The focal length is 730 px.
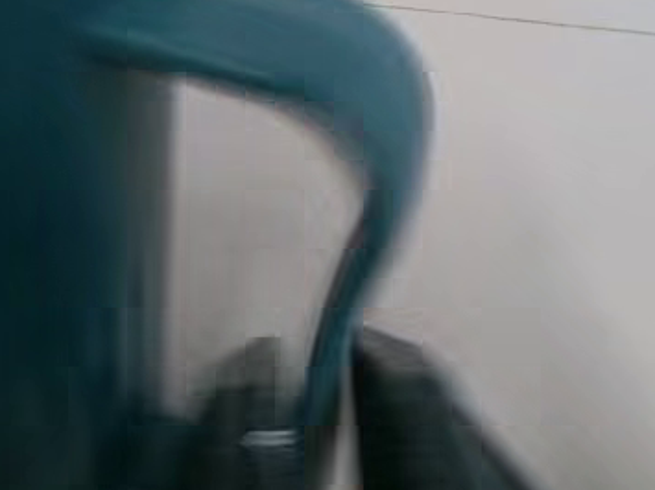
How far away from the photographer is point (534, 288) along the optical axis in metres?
0.17

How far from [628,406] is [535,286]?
3.2 centimetres

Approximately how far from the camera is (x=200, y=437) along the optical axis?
7.2 centimetres

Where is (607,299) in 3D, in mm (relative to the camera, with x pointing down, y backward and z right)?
(12, -170, 62)

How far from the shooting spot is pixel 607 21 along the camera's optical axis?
0.940 ft

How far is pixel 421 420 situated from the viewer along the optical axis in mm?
75

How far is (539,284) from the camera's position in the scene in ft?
0.55

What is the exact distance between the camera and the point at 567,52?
0.26m

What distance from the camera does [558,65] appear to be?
0.839 feet

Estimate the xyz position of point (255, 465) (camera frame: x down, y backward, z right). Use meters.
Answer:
(0.021, -0.069, -0.007)

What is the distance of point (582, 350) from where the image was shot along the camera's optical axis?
15.7cm

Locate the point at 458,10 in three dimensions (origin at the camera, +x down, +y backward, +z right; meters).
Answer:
(-0.085, -0.273, 0.046)

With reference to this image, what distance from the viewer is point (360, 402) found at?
8.3cm
